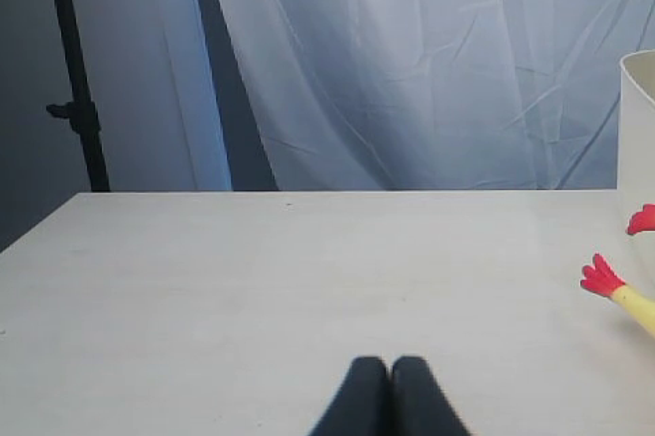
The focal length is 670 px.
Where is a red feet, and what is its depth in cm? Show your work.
Pixel: (598, 281)
Opposite edges: (586, 290), (611, 268)
Size in the image = sqrt((611 - 586)^2 + (290 - 268)^2) = 33 px
True size ≈ 2.2 cm
Distance from the camera = focal length * true size / size in the image = 670 * 2.2 / 33 = 44.7 cm
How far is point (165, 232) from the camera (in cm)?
64.6
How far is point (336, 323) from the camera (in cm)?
49.3
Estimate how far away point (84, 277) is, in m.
0.57
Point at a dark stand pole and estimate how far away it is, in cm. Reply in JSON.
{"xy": [82, 116], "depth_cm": 80.5}
